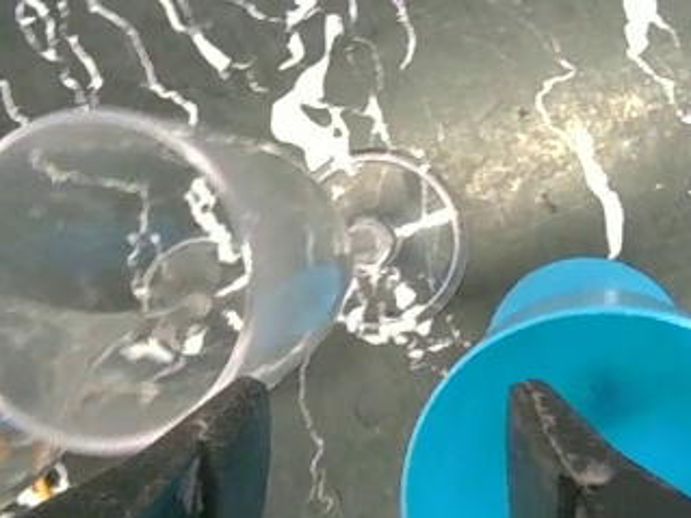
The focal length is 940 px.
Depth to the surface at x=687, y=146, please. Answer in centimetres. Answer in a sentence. The surface at x=687, y=146 sits about 32.7 centimeters away.
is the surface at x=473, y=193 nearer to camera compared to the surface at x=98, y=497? No
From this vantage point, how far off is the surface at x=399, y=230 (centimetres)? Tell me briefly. About 35.0 centimeters.
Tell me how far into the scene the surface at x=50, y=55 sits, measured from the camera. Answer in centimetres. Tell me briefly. 37.6 centimeters from the camera.
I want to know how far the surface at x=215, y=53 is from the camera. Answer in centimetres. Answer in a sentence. Its depth is about 36.3 centimeters.
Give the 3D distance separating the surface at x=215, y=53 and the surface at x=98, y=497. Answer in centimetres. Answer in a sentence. They're about 28.6 centimeters apart.
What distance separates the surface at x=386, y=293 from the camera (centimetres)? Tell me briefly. Looks like 35.3 centimeters.
